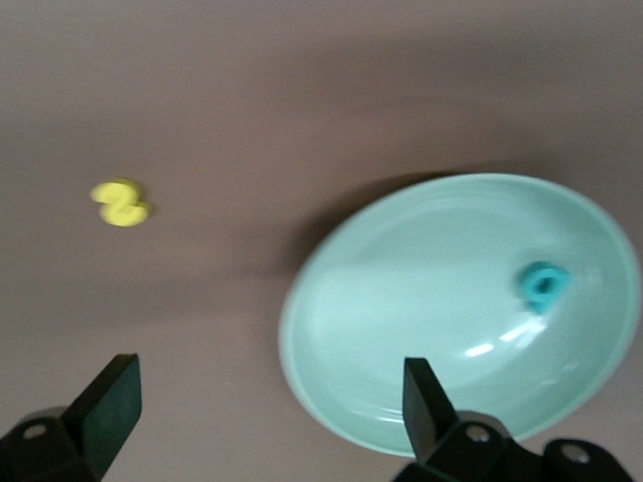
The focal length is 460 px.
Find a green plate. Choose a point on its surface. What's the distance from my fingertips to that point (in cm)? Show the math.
Where the fingertips would meet: at (275, 367), depth ≈ 16.4 cm
Green plate: at (397, 319), depth ≈ 27.7 cm
Ahead = object depth − fingertip depth = 27.7 − 16.4 = 11.3 cm
Right of the fingertips ≈ 6.7 cm
Down from the fingertips ≈ 1.2 cm
Distance = √(ahead² + right² + down²) = √(11.3² + 6.7² + 1.2²) = 13.2 cm
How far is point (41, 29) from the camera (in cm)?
20.6
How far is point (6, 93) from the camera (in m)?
0.22
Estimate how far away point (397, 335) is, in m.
0.28
